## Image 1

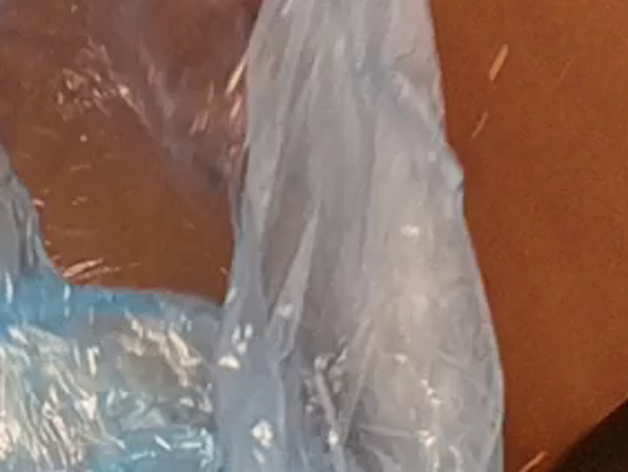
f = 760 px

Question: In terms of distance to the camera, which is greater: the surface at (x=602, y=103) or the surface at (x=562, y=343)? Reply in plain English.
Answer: Measured from the camera, the farther of the surface at (x=602, y=103) and the surface at (x=562, y=343) is the surface at (x=602, y=103).

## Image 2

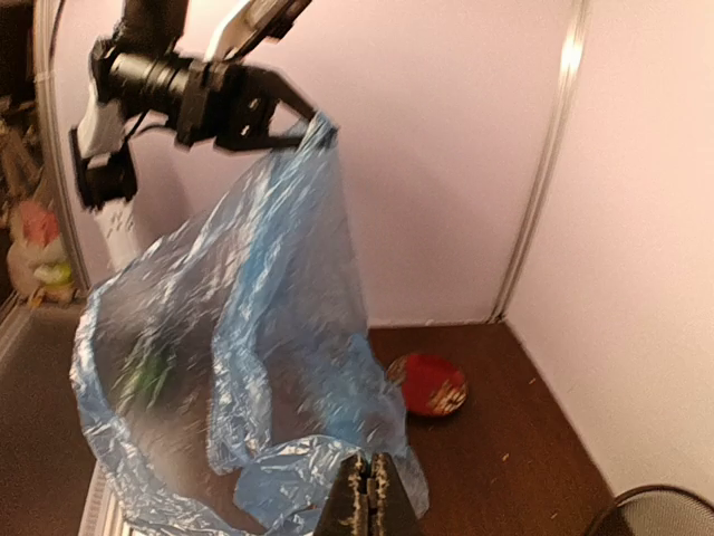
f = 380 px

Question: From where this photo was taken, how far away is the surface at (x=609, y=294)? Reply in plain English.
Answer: The camera is separated from the surface at (x=609, y=294) by 59.6 cm.

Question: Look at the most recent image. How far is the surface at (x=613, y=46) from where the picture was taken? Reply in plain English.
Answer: The z-distance from the camera to the surface at (x=613, y=46) is 53.5 cm.

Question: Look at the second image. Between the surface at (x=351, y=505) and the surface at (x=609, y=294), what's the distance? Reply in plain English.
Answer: The distance separating the surface at (x=351, y=505) and the surface at (x=609, y=294) is roughly 69.9 cm.

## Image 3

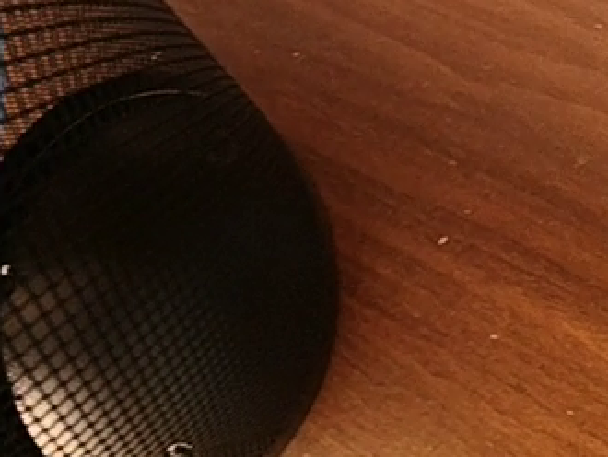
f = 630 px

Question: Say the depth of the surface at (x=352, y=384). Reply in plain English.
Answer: The surface at (x=352, y=384) lies at roughly 21.5 cm from the camera.

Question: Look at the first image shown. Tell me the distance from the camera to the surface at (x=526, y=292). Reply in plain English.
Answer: The surface at (x=526, y=292) is at a depth of 40.4 cm.

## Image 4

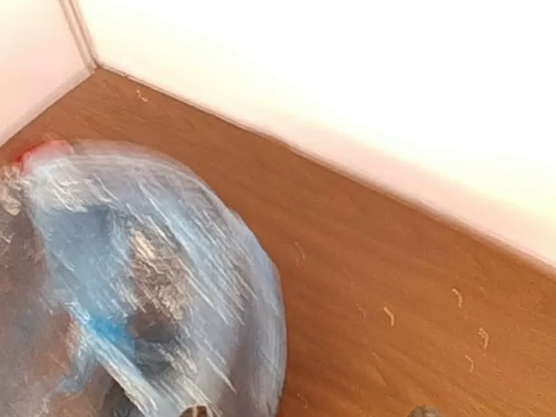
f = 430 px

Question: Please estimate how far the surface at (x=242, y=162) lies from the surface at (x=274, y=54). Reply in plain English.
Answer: The real-world distance between the surface at (x=242, y=162) and the surface at (x=274, y=54) is approximately 17.2 cm.

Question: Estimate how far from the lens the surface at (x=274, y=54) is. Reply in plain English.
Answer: The range from the camera to the surface at (x=274, y=54) is 54.9 cm.

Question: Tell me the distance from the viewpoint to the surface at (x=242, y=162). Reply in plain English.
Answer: The surface at (x=242, y=162) is at a depth of 64.4 cm.

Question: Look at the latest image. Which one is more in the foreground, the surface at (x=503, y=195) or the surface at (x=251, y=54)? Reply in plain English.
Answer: The surface at (x=503, y=195) and the surface at (x=251, y=54) differ in depth, and the closer of them is the surface at (x=503, y=195).

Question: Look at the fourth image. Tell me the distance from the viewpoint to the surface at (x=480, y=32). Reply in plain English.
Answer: Looking through the camera, the surface at (x=480, y=32) is about 35.3 cm away.

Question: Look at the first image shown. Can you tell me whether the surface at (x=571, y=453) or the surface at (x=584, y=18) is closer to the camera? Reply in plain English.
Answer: Comparing how far the surface at (x=571, y=453) and the surface at (x=584, y=18) are from the camera, the nearer is the surface at (x=571, y=453).

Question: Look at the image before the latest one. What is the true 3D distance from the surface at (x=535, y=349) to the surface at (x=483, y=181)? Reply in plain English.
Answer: Straight-line distance, the surface at (x=535, y=349) to the surface at (x=483, y=181): 6.1 cm.

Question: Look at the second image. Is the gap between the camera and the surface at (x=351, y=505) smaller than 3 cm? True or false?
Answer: False

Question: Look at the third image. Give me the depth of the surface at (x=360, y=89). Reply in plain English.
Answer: Judging by eye, the surface at (x=360, y=89) is 23.9 cm from the camera.

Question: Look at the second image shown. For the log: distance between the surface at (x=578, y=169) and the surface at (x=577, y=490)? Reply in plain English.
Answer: Going straight from the surface at (x=578, y=169) to the surface at (x=577, y=490) covers 61.2 cm.

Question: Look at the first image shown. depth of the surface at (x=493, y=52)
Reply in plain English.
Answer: The distance between the lens and the surface at (x=493, y=52) is 48.2 cm.

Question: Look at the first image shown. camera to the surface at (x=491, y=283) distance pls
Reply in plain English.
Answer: The estimated depth of the surface at (x=491, y=283) from the camera is 40.6 cm.

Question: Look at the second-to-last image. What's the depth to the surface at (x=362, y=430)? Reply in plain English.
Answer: In camera coordinates, the surface at (x=362, y=430) has a depth of 21.0 cm.

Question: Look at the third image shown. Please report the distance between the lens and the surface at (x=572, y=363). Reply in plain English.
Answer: Judging by eye, the surface at (x=572, y=363) is 19.0 cm from the camera.

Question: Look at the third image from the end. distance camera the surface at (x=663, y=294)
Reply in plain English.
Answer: The surface at (x=663, y=294) sits 47.1 cm from the camera.

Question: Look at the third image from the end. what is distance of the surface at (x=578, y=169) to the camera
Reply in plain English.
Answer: From where the picture was taken, the surface at (x=578, y=169) is about 67.9 cm away.

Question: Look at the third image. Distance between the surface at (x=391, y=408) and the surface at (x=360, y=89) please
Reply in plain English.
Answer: Taking depth into account, the surface at (x=391, y=408) and the surface at (x=360, y=89) are 12.0 cm apart.

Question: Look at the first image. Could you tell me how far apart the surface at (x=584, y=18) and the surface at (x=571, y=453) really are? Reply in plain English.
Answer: The distance separating the surface at (x=584, y=18) and the surface at (x=571, y=453) is roughly 30.5 cm.

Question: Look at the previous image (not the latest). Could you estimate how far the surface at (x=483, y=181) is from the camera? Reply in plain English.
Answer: The camera sees the surface at (x=483, y=181) at a depth of 21.4 cm.

